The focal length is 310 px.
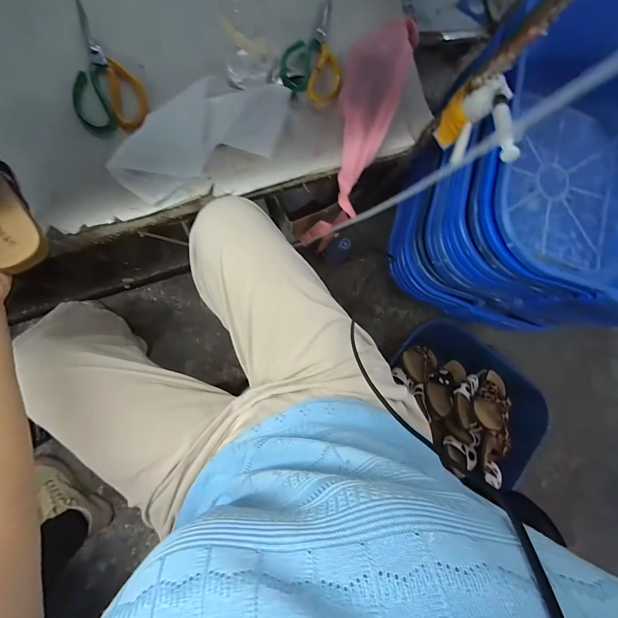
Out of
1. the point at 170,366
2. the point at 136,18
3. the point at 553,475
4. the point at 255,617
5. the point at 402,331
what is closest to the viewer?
the point at 255,617

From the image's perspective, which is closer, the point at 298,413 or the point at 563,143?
the point at 298,413

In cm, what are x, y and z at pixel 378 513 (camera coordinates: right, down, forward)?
(4.0, 11.6, 17.7)

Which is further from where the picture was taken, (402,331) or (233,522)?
(402,331)

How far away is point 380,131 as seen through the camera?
47.5 centimetres

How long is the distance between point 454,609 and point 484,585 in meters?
0.018

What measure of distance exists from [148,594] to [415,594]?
139 millimetres

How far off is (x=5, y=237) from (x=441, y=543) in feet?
1.707

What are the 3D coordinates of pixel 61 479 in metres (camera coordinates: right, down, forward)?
(-0.669, 0.462, 0.835)

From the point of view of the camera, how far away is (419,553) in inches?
6.16

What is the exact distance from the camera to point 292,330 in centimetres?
42.3

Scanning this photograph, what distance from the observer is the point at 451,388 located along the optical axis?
0.866 meters

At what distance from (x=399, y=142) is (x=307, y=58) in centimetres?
20.9

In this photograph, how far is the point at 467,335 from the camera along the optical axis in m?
0.948

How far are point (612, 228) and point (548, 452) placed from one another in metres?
0.904

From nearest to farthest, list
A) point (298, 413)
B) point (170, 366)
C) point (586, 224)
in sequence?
point (298, 413)
point (586, 224)
point (170, 366)

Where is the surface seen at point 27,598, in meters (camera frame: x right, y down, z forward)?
(-0.219, 0.226, 0.242)

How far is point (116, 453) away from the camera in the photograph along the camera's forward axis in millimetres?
460

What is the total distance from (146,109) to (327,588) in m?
0.627

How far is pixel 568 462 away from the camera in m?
1.150

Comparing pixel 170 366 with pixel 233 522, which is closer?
pixel 233 522

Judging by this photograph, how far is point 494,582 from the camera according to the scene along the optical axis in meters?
0.143

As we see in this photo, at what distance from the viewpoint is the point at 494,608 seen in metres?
0.136
